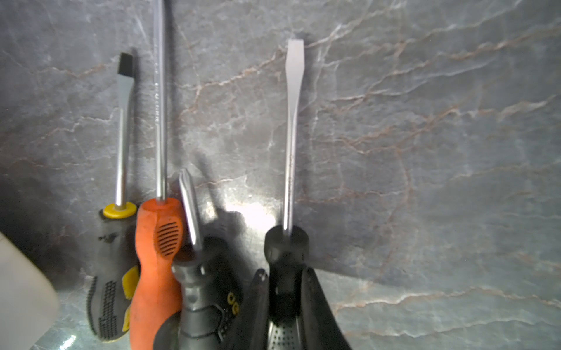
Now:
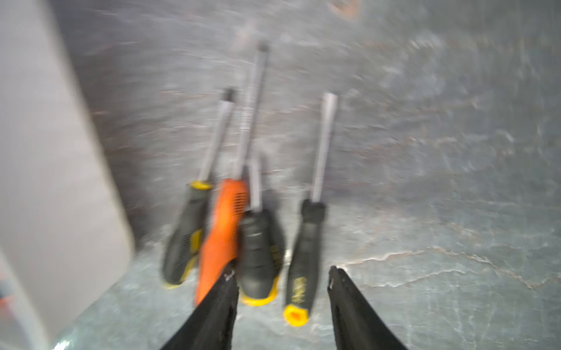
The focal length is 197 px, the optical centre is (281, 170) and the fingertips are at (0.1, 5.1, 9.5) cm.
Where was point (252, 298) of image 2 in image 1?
out of view
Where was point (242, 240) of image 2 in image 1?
[181, 292]
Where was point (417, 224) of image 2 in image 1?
[455, 255]
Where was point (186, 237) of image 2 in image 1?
[109, 285]
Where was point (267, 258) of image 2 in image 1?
[218, 319]
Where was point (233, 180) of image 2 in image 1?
[157, 205]
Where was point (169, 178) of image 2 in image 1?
[88, 197]
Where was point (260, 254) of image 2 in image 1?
[206, 317]
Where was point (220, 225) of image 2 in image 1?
[147, 272]
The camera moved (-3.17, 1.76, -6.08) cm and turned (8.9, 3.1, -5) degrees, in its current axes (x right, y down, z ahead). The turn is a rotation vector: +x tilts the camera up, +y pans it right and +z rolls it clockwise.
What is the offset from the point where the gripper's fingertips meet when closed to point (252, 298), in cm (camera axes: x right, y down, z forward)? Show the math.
Match in image 1: out of view, so can't triangulate
Depth by eye ≈ 13.9 cm
Right of the camera ≈ -2.0 cm
Down from the camera ≈ 8.4 cm
From the fingertips = (right, down, depth) - fingertips = (-2.0, 8.4, 13.9) - (0.1, 5.1, 9.5) = (-2.1, 3.3, 4.4) cm
Is that point where the fingertips would close? no
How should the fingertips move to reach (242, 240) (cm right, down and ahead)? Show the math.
Match in image 1: (181, 292)
Lens distortion: small
With the camera's turn undone = (181, 292) rotated by (-8.9, -3.1, 5) degrees = (141, 333)
Parallax in x = 141 - 242 = -101 px
Pixels from centre = 141 - 281 = -140 px
Depth = (focal length * move right - pixels from centre * move ahead) / parallax = (197 * (-3.17) - (-140) * (-6.08)) / (-101) = (-624.49 - 851.2) / (-101) = -1475.69 / (-101) = 14.6 cm
Right of the camera ≈ -2.9 cm
Down from the camera ≈ 4.9 cm
From the fingertips = (right, down, depth) - fingertips = (-2.9, 4.9, 14.6) - (0.1, 5.1, 9.5) = (-3.0, -0.2, 5.1) cm
Is that point where the fingertips would close? no
